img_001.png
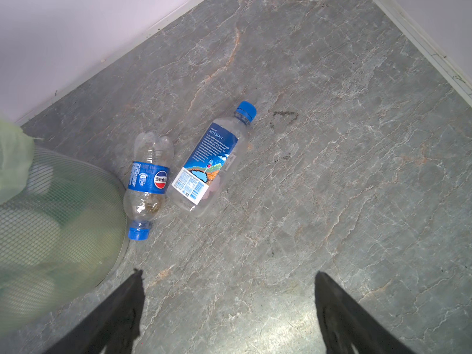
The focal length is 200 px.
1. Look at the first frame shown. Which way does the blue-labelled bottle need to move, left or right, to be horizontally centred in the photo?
Right.
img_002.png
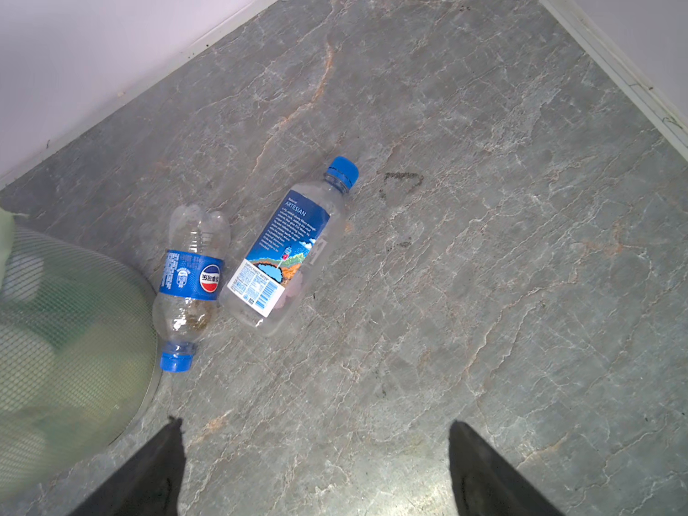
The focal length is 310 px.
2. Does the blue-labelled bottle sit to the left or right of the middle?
Left.
